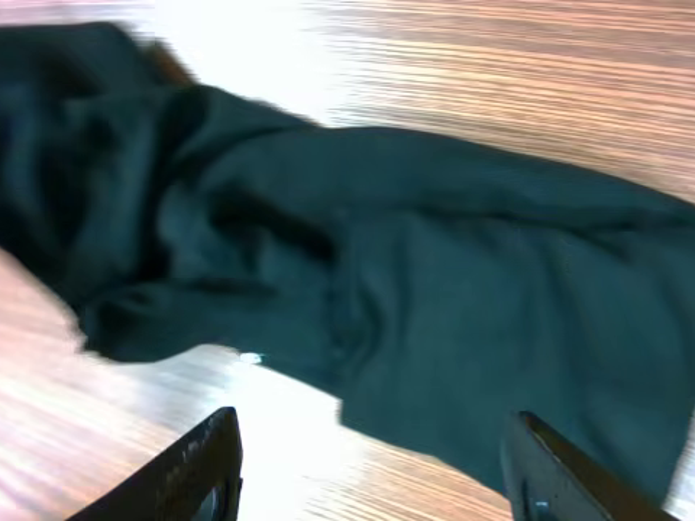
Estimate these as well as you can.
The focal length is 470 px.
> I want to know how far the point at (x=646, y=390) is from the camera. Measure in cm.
21.5
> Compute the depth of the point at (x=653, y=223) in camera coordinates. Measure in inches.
8.3
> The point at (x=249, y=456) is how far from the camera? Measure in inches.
13.0
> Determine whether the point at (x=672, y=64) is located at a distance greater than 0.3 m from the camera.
no
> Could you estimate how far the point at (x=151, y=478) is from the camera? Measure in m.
0.066
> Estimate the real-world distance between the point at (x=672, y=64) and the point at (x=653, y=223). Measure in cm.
7.2
